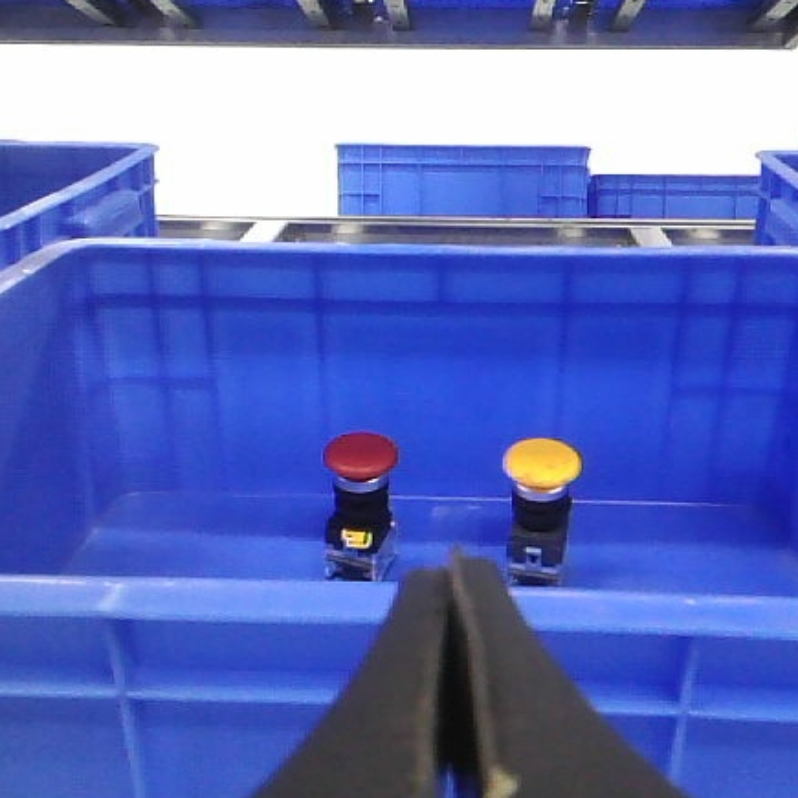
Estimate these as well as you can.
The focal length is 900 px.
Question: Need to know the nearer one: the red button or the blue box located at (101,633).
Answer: The blue box

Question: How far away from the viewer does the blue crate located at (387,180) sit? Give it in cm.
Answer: Approx. 154.9 centimeters

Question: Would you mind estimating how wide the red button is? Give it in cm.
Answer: Approx. 3.8 centimeters

